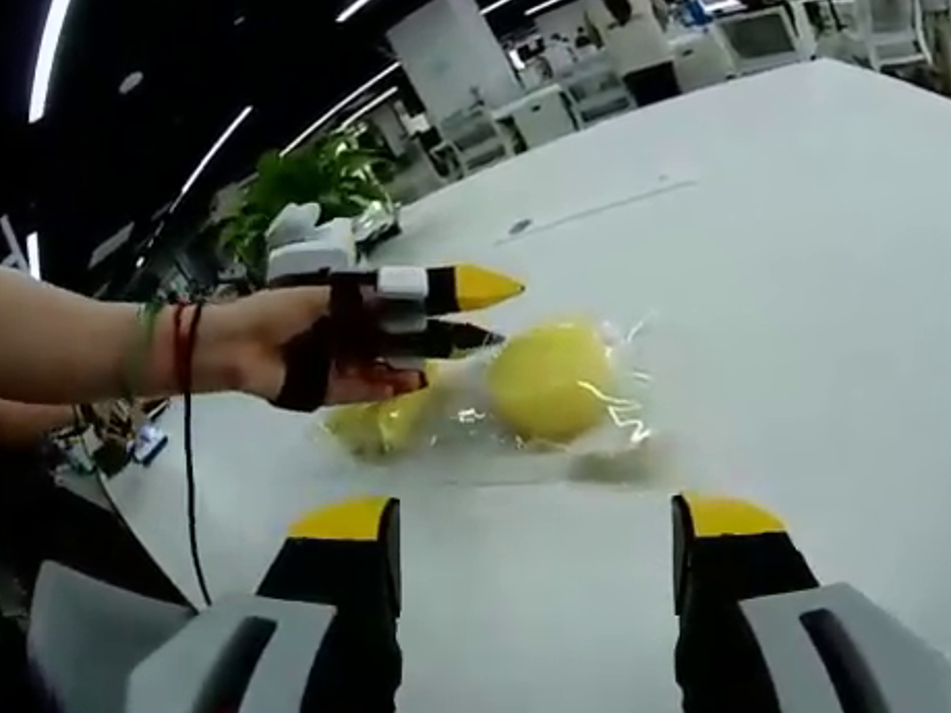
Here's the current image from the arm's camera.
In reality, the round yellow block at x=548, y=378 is 74 millimetres wide.
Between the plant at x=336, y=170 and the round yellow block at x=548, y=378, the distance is 722 millimetres.
